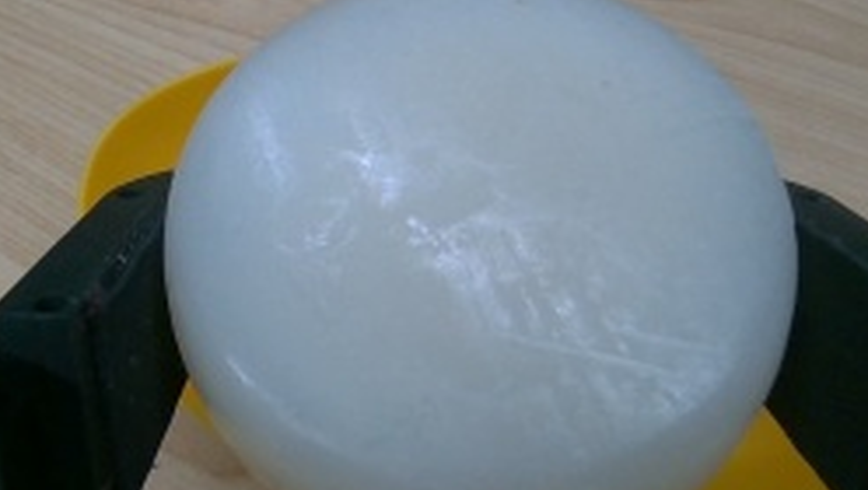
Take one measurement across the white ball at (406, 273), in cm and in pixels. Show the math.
True span ≈ 6.3 cm
Edges: (169, 273), (792, 273)
Apparent span = 792 − 169 = 623 px
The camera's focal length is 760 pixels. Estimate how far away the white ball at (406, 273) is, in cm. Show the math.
Depth = focal length × true span ÷ apparent span = 760 × 6.3 ÷ 623 = 7.7 cm
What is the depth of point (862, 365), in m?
0.075
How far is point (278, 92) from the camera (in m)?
0.079
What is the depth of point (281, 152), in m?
0.076
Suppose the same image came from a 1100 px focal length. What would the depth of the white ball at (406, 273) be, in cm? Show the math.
Depth = focal length × true span ÷ apparent span = 1100 × 6.3 ÷ 623 = 11.1 cm
